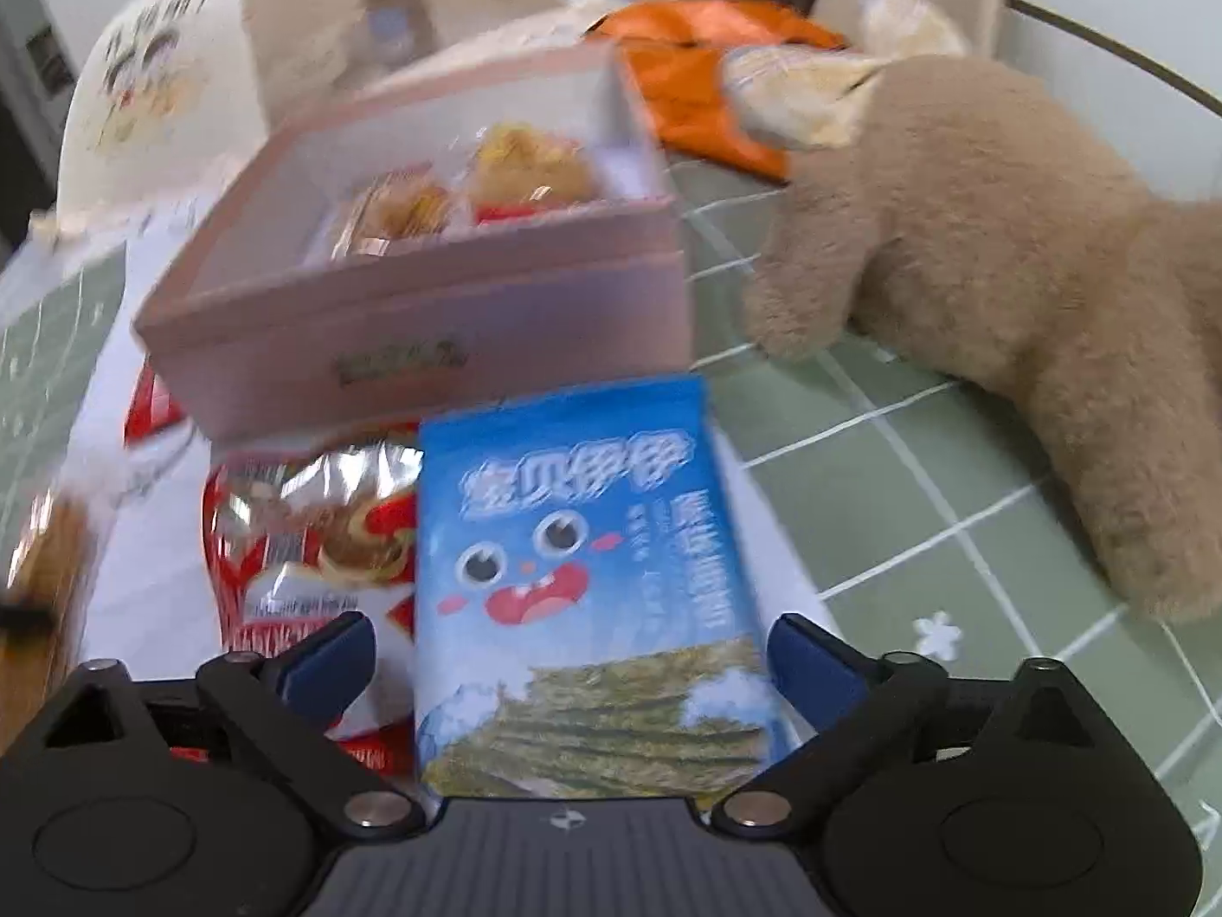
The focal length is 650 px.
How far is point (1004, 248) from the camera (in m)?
0.14
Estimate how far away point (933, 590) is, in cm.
15.4
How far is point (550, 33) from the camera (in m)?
0.57
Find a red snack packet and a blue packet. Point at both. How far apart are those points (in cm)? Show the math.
Red snack packet: pixel (306, 540), depth ≈ 18.2 cm
Blue packet: pixel (590, 642), depth ≈ 12.8 cm
Difference across the image ≈ 8.4 cm
Depth difference = 18.2 - 12.8 = 5.4 cm
Distance = √(difference across the image² + depth difference²) = √(8.4² + 5.4²) = 10.0 cm
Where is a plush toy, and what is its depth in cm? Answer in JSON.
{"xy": [974, 231], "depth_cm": 13.9}
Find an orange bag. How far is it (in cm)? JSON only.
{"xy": [677, 44], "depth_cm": 29.7}
